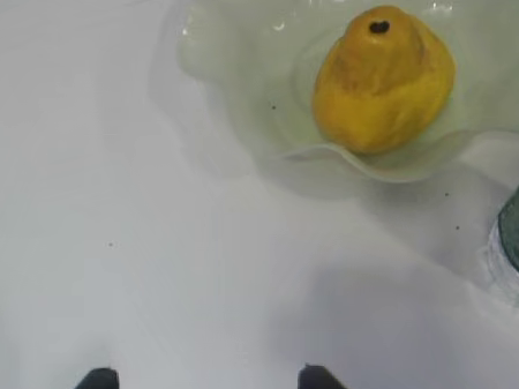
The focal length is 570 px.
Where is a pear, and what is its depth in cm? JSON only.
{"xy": [383, 80], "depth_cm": 28.0}
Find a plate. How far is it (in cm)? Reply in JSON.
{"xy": [231, 70], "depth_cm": 34.4}
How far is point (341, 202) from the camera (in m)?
0.33
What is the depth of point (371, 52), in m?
0.27
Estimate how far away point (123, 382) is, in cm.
29.9
